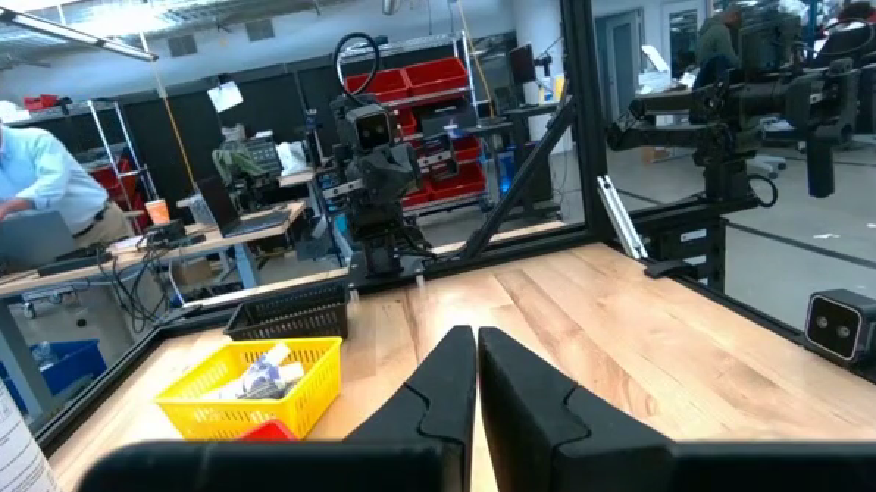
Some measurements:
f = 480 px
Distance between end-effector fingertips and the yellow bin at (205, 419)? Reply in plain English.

The fingertips are 39.7 centimetres from the yellow bin at (205, 419).

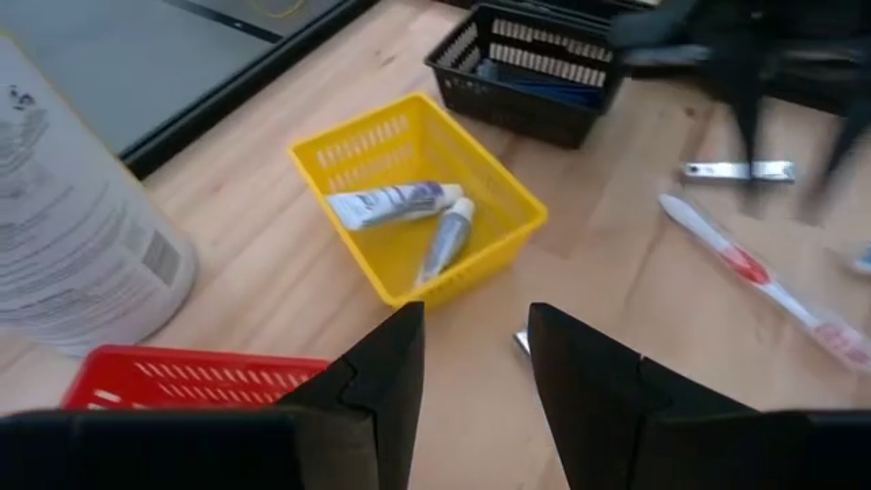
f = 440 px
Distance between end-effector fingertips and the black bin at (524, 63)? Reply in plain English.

The fingertips are 38.5 centimetres from the black bin at (524, 63).

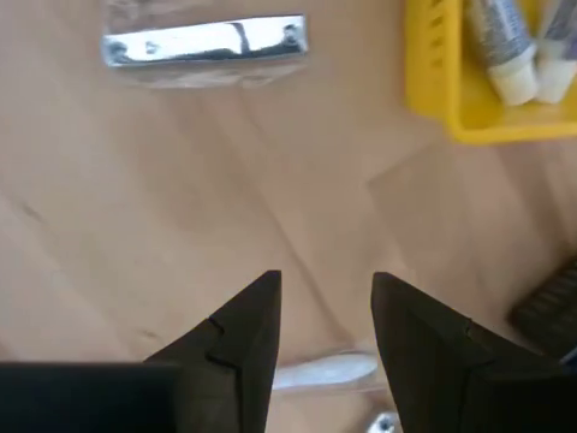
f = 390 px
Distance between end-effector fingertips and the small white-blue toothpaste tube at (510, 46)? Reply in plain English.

The fingertips are 12.8 centimetres from the small white-blue toothpaste tube at (510, 46).

